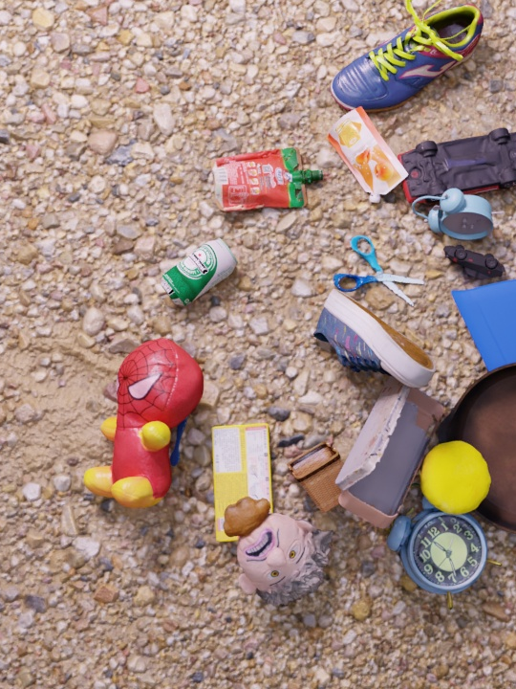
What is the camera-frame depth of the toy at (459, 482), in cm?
112.9
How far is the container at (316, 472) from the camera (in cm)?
113.6
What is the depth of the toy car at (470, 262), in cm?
123.5
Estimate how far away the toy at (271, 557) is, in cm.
110.7
